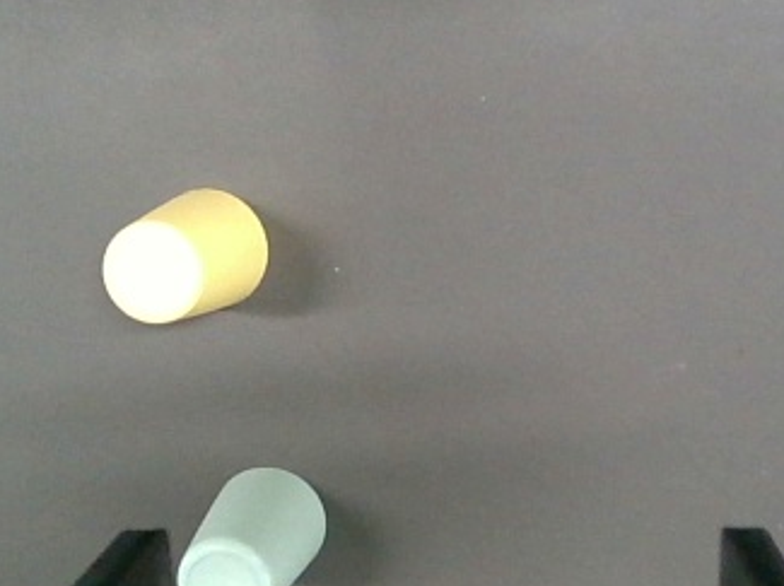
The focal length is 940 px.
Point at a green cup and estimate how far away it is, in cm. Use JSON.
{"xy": [252, 548], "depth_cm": 52.5}
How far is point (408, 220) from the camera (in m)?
0.58
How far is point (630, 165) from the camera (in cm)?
56.1
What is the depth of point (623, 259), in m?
0.57
